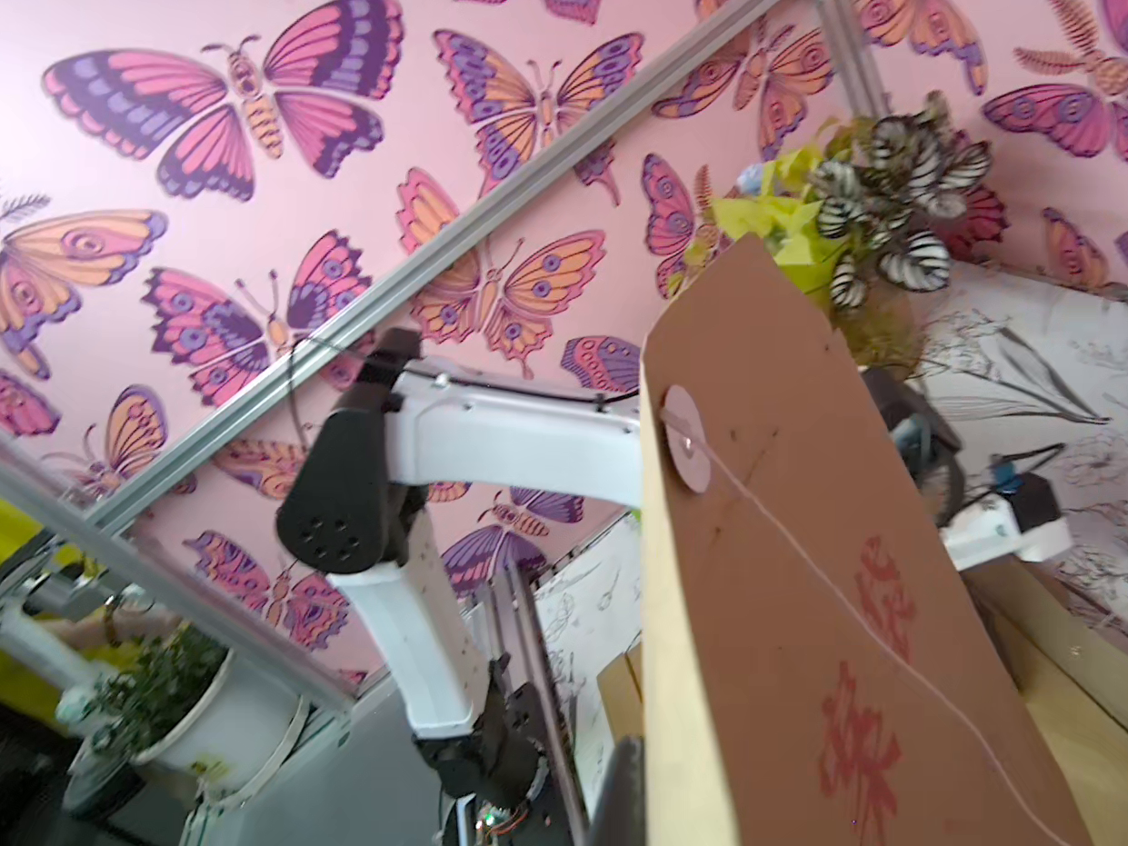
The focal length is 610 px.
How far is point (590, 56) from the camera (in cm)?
68.7
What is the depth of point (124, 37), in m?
0.560
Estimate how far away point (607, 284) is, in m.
0.789
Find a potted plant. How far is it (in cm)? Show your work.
Position in the image: (192, 712)
Edges: (118, 673), (265, 766)
Apparent span = √((265 − 118)² + (766 − 673)²) = 174 px
Physical span ≈ 22.3 cm
Depth = focal length × physical span / apparent span = 610 × 22.3 / 174 = 78.2 cm
